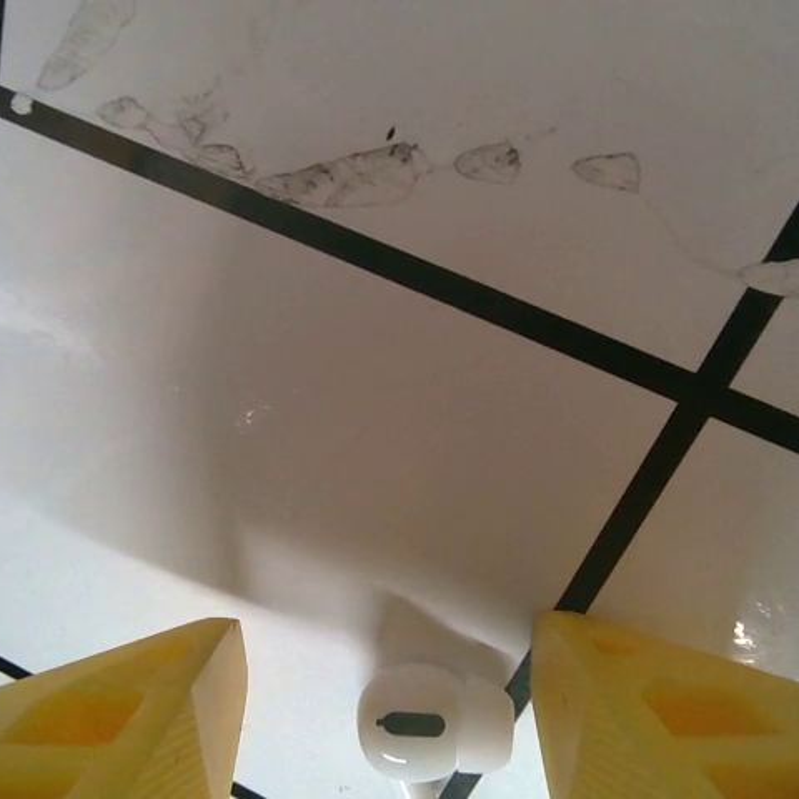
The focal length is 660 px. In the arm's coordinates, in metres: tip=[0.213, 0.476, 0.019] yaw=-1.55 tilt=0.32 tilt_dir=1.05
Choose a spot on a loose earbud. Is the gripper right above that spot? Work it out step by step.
Loose earbud: pixel (435, 721)
Spot straight below the gripper: (396, 627)
Offset right in the image ≈ 0.008 m
Offset up in the image ≈ -0.007 m
Image right, in the arm's axes = (cos(yaw), sin(yaw)) = (cos(-1.55), sin(-1.55)) = (0.021, -1.000)
Image up, in the arm's axes = (-sin(yaw), cos(yaw)) = (1.000, 0.021)
Move = offset right × image right + offset up × image up = 0.008 × (0.021, -1.000) + (-0.007) × (1.000, 0.021) = (-0.007, -0.008) m
Goal = tip + move = (0.213, 0.476) + (-0.007, -0.008) = (0.206, 0.468) m
Length of the move = √((-0.007)² + (-0.008)²) = 0.011 m
Lined up (within 0.02 m)? 0.011 < 0.02, so yes
